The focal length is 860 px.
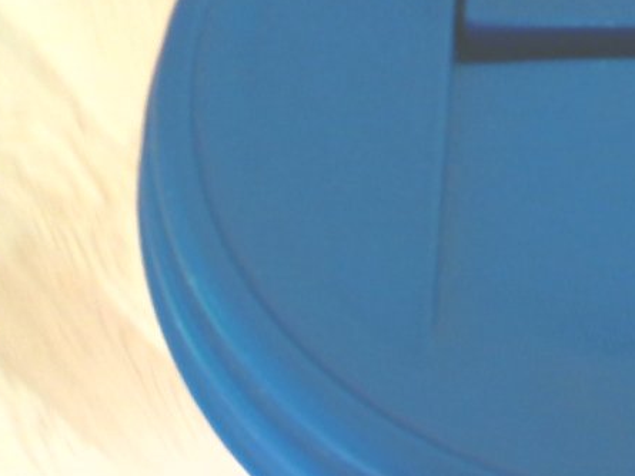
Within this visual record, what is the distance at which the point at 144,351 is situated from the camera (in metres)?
0.402

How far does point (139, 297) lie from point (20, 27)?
0.123m

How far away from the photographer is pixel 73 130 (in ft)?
1.244

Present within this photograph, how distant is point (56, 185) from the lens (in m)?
0.383

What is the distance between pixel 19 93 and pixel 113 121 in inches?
1.52

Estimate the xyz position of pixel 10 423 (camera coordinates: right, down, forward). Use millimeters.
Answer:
(-139, 85, 404)

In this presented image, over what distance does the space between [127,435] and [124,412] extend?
0.012 metres

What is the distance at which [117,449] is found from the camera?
0.411 m

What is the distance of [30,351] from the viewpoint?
0.398 meters

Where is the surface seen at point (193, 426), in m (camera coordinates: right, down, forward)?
(-0.059, 0.090, 0.412)

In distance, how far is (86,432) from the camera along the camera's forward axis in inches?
16.06

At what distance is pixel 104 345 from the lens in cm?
40.0

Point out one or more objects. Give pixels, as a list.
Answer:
- blue lid (512, 264)

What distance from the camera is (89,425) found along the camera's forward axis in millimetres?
407

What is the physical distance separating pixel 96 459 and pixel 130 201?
0.407ft
